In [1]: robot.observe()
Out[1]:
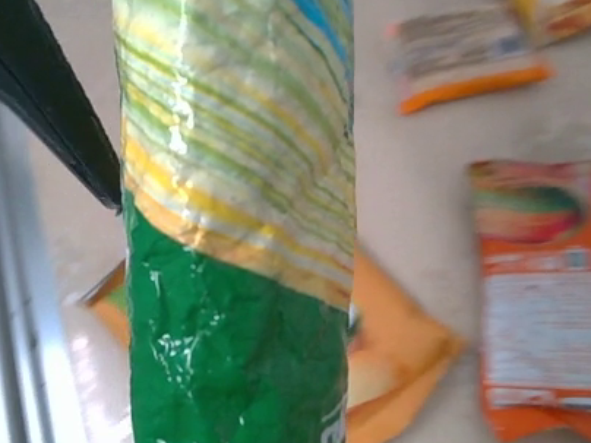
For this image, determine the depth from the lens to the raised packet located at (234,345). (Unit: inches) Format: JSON {"estimate_in": 2.0}
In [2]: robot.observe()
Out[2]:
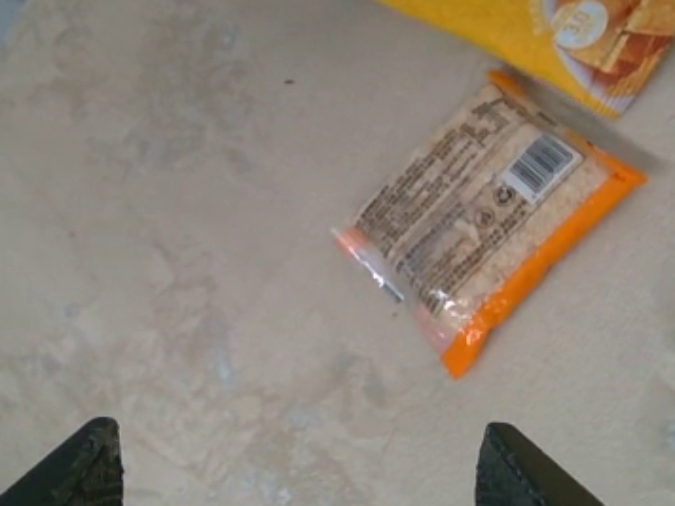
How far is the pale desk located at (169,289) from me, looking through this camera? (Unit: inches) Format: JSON {"estimate_in": 15.1}
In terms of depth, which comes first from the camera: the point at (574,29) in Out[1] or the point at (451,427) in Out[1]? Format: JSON {"estimate": "point at (451,427) in Out[1]"}
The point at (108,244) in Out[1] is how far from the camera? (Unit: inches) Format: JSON {"estimate_in": 15.8}
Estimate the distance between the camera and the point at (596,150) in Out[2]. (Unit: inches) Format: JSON {"estimate_in": 10.6}
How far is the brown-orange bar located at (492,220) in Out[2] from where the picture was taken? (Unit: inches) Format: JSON {"estimate_in": 11.1}
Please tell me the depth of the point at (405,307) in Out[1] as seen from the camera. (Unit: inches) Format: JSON {"estimate_in": 13.3}
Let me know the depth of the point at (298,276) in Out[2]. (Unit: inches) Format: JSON {"estimate_in": 13.5}
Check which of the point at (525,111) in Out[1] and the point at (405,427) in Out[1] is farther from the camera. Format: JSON {"estimate": "point at (525,111) in Out[1]"}
